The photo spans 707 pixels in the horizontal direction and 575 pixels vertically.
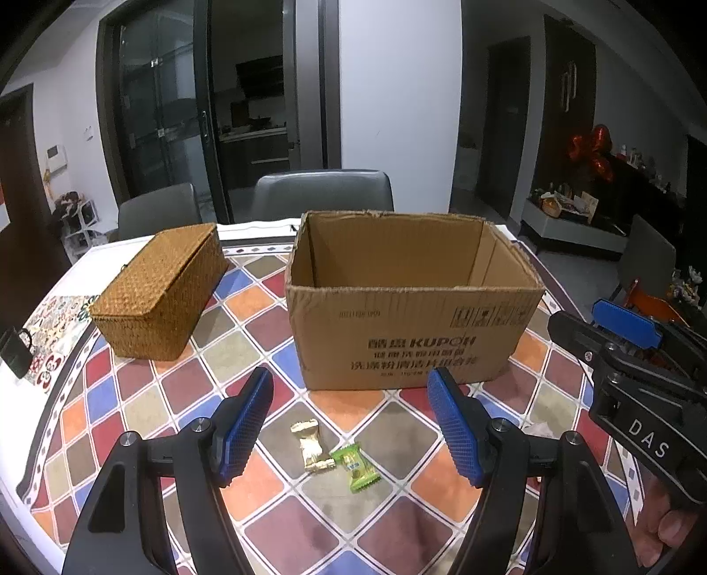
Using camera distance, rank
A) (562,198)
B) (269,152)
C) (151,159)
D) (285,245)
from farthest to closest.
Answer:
(269,152) > (562,198) > (151,159) > (285,245)

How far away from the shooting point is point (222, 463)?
63mm

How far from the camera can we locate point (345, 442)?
25.1cm

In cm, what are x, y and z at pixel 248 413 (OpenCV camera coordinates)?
(-3.6, 4.0, 8.6)

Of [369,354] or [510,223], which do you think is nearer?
[369,354]

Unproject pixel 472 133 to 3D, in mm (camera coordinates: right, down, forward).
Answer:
(1539, -2109, 2704)

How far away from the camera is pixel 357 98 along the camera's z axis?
102.0cm

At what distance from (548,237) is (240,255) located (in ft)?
7.643

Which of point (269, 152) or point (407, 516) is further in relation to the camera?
point (269, 152)

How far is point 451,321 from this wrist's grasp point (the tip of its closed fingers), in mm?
125

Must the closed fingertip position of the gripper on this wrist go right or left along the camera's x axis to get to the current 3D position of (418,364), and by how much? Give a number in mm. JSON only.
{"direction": "right", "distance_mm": 68}

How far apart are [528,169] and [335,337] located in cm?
266.9

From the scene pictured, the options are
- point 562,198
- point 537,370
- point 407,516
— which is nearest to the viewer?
point 407,516

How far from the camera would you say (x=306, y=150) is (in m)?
1.352

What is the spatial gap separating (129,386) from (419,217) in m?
0.461

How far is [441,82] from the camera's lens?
93.5cm

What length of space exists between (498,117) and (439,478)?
344.8 centimetres

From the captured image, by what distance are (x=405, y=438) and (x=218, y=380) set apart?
23.5 centimetres

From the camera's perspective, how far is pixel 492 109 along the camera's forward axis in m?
2.305

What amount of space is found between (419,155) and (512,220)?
1.731m

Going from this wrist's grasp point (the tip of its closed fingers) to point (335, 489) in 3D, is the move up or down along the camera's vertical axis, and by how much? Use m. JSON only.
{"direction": "down", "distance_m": 0.144}

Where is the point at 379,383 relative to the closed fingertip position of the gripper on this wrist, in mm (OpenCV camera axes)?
(32, 55, 154)

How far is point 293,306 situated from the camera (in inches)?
8.26

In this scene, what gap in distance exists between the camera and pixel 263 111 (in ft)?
9.035

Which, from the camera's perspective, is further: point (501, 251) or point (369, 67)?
point (369, 67)

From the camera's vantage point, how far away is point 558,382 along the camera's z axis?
282 millimetres

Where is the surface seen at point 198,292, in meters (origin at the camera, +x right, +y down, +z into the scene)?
(-0.244, -0.014, 0.391)
